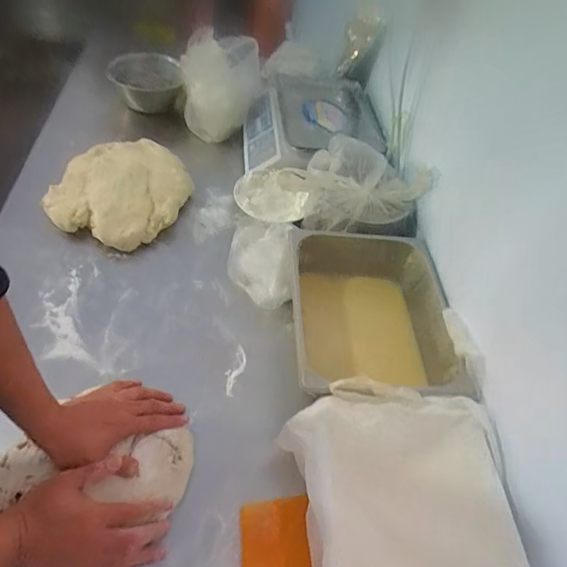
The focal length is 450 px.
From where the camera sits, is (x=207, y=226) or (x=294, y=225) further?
(x=207, y=226)

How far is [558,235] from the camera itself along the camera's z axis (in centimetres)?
73.3

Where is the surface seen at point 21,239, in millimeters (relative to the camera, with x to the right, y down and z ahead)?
(-499, -83, 858)

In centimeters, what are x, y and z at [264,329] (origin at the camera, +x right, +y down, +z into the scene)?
(-3.3, 8.0, 78.7)

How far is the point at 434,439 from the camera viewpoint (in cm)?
60.5

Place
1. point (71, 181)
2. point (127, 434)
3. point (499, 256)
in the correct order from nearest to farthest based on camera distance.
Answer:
point (127, 434) → point (499, 256) → point (71, 181)

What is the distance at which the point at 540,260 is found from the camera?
79.4 centimetres

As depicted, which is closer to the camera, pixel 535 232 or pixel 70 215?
pixel 535 232

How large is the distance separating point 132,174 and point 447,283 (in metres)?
0.71

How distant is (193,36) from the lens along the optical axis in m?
1.29

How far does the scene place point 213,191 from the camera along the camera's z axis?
1033 mm

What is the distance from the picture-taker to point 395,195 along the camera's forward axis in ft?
2.84

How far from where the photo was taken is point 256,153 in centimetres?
115.0

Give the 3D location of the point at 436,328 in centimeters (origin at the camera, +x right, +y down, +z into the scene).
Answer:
(27.8, 8.2, 81.6)

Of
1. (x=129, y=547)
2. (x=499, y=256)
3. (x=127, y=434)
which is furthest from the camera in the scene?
(x=499, y=256)

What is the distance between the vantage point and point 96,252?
880mm

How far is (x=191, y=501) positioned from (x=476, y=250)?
2.181ft

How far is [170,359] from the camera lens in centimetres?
75.4

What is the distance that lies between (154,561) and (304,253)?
1.806 ft

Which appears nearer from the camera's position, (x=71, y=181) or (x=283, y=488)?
(x=283, y=488)

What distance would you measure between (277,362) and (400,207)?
1.290 ft

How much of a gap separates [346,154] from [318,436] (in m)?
0.67

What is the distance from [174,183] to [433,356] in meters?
0.64
